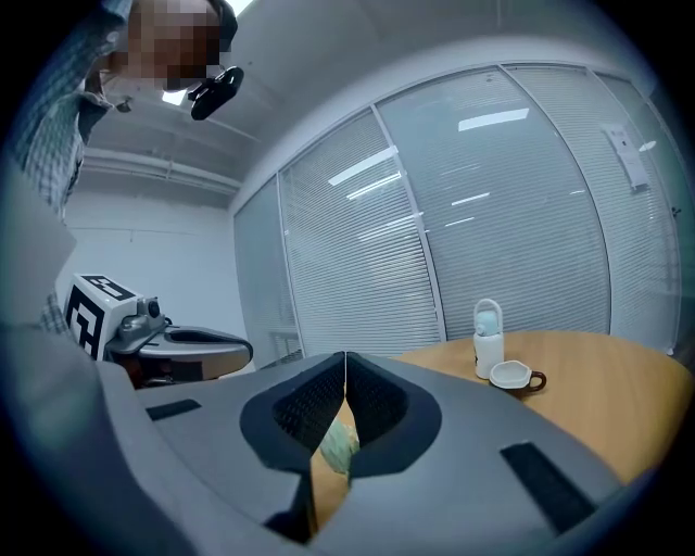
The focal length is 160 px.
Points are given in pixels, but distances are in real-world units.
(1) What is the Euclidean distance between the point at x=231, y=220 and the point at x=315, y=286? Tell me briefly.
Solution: Looks like 1.79 m.
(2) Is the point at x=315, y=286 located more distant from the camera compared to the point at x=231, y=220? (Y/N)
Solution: N
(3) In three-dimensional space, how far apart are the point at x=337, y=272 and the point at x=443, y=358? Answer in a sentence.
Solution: I get 0.79 m.
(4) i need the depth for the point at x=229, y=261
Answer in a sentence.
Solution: It's 1.94 m away.
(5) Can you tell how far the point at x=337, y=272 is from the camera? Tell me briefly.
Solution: About 1.10 m.
